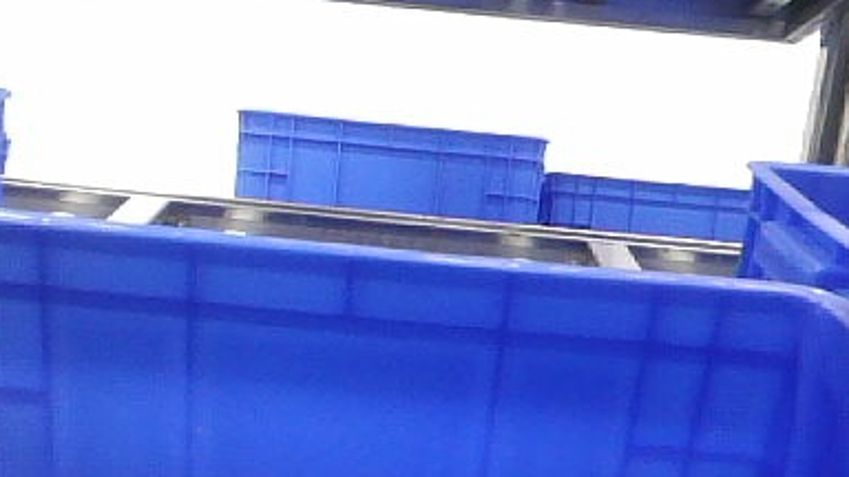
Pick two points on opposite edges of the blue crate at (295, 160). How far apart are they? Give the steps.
Actual size ≈ 42.0 cm
Edges: (240, 153), (539, 182)
Size in pixels = sqrt((539 - 240)^2 + (182 - 153)^2) = 300 px
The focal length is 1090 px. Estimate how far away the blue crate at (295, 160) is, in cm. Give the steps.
Depth = focal length * actual size / size in pixels = 1090 * 42.0 / 300 = 152.6 cm
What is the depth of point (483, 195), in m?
1.53
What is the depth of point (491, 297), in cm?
47.8
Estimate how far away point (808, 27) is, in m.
1.99
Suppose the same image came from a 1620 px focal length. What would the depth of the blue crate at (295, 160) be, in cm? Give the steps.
Depth = focal length * actual size / size in pixels = 1620 * 42.0 / 300 = 226.8 cm
